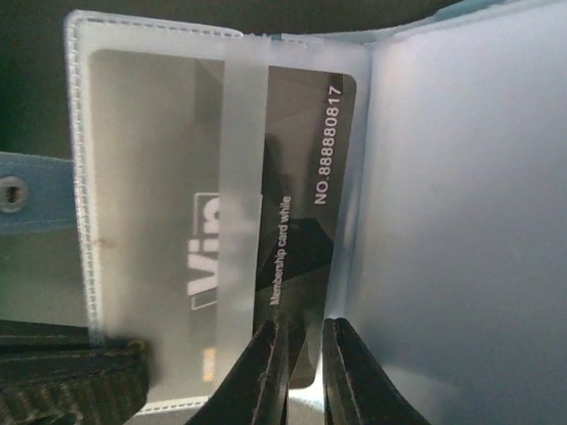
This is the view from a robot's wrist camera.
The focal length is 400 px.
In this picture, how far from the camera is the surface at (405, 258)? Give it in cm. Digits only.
9.6

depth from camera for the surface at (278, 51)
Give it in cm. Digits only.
8.3

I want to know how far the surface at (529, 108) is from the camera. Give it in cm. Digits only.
7.5

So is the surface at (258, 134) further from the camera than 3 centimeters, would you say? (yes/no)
Yes.

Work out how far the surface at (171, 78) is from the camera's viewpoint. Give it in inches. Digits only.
3.1

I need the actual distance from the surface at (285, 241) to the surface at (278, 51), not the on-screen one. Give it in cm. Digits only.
4.3

